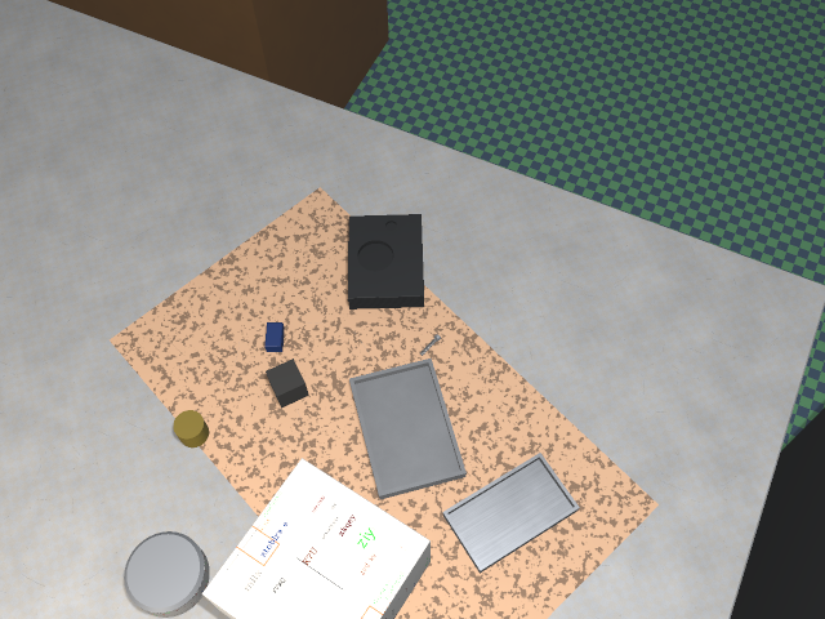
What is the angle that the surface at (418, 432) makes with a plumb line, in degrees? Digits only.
90
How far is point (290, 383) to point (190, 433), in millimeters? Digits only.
127
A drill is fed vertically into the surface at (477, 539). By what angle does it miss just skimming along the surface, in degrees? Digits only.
90
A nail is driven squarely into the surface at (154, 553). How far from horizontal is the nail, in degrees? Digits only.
90
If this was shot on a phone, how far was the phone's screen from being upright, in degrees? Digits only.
62
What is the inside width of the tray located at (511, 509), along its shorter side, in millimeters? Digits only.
68
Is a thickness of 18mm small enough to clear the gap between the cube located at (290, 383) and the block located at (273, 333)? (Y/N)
Y
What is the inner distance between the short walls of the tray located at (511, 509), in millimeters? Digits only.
124
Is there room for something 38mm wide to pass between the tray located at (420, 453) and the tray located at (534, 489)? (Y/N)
N
